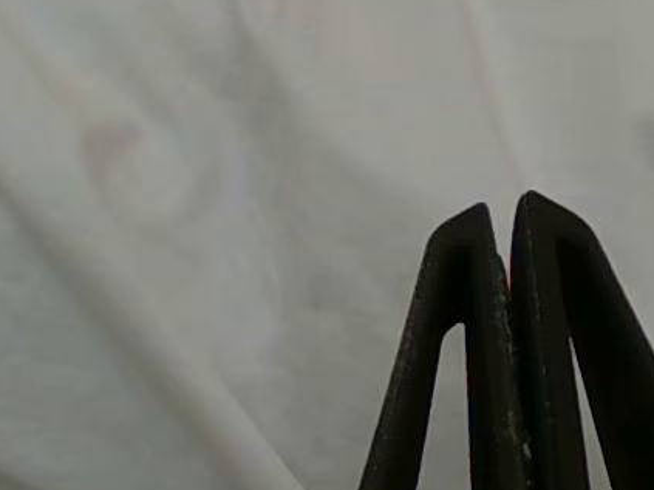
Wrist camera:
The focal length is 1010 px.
Input: At what distance from the camera does the surface at x=237, y=473 appear (centimetres)?
Output: 30.6 cm.
Input: Depth reading at the surface at x=472, y=184 (centimetres)?
Output: 29.3 cm.
Input: Distance of the surface at x=405, y=34 from the lens (centimetres)?
Output: 32.1 cm.
